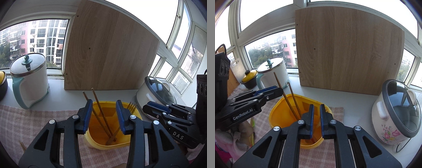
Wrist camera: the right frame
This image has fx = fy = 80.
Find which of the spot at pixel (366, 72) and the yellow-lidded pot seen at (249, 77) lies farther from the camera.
yellow-lidded pot seen at (249, 77)
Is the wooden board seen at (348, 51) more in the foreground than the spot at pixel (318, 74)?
yes
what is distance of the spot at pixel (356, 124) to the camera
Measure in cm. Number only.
26.8
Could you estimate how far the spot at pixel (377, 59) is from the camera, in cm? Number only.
26.8
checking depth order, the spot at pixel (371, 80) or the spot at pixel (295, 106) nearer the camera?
spot at pixel (295, 106)
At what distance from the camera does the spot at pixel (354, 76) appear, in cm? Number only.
34.8
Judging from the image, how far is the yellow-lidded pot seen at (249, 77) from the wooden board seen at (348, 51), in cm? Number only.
62.7
